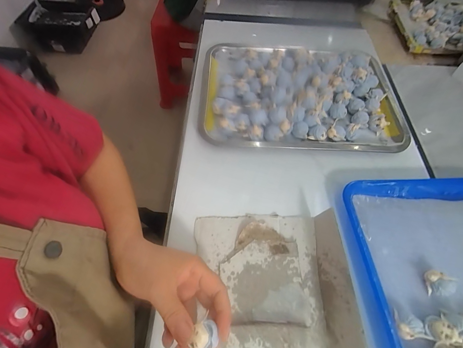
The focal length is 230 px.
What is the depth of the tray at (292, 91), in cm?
42.1
